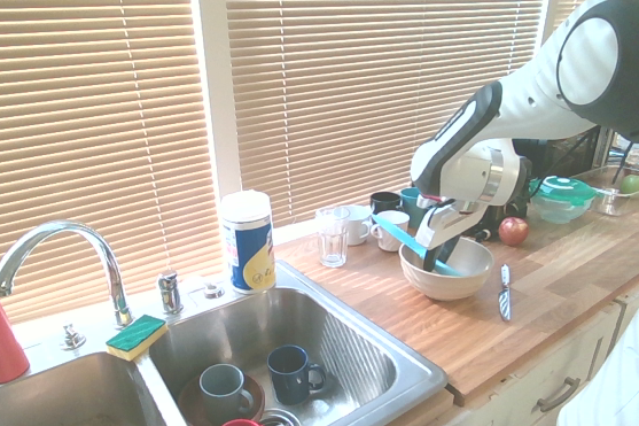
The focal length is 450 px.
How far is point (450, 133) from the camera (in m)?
0.670
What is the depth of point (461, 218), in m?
0.911
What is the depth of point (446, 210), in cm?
86.2
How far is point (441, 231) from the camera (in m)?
0.869
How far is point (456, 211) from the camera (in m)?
0.869
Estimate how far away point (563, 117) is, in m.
0.527
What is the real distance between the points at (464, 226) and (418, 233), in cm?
12.6
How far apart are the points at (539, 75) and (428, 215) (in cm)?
36.0
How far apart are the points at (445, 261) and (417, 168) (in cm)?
32.8
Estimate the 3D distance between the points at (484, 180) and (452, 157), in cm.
8.6
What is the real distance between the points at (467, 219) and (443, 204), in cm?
11.4
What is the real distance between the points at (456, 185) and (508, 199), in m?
0.089
